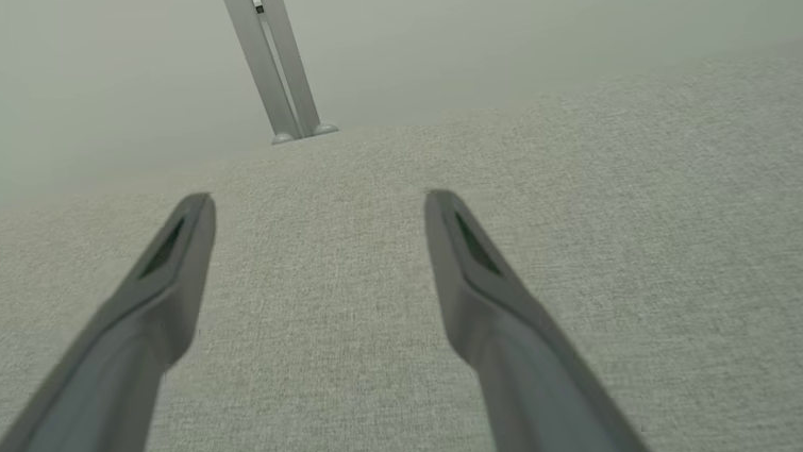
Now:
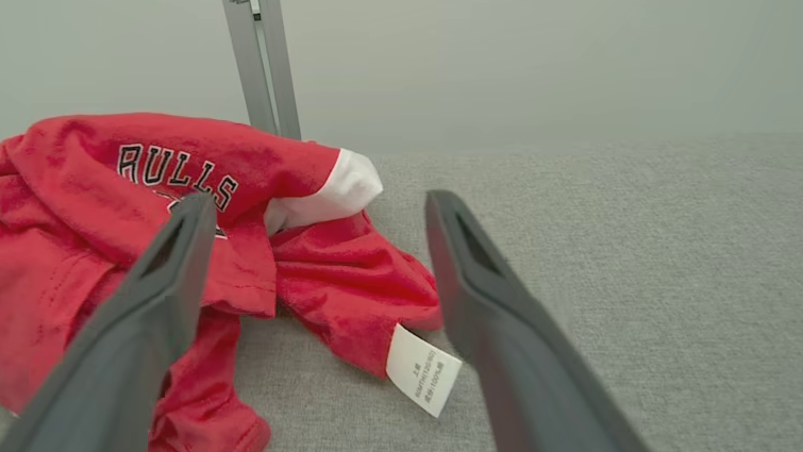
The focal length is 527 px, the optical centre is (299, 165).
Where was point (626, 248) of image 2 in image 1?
[676, 172]
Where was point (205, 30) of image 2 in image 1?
[208, 23]
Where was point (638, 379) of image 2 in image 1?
[710, 303]
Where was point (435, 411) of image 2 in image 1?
hidden
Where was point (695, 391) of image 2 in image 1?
[774, 308]
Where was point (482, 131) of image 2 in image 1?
[504, 84]
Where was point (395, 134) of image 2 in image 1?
[414, 100]
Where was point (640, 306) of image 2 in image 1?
[701, 229]
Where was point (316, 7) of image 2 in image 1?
out of view
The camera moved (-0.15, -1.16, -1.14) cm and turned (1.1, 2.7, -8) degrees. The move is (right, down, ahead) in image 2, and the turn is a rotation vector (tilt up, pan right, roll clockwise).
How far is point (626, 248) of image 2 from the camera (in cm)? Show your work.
In image 1: (676, 172)
Lens distortion: small
Corrected for the turn = (676, 172) rotated by (-1.1, -2.7, 8) degrees = (635, 231)
Disparity in y = 231 - 248 = -17 px
Pixels from centre = 231 - 165 = 66 px
Depth = (focal length · move down - pixels from centre · move ahead) / disparity = (527 · (-1.16) - 66 · (-1.14)) / (-17) = (-611.32 - (-75.24)) / (-17) = -536.08 / (-17) = 31.5 cm
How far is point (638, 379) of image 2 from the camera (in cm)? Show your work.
In image 1: (710, 303)
Lens distortion: small
Corrected for the turn = (710, 303) rotated by (-1.1, -2.7, 8) degrees = (651, 362)
Disparity in y = 362 - 379 = -17 px
Pixels from centre = 362 - 165 = 197 px
Depth = (focal length · move down - pixels from centre · move ahead) / disparity = (527 · (-1.16) - 197 · (-1.14)) / (-17) = (-611.32 - (-224.58)) / (-17) = -386.74 / (-17) = 22.7 cm
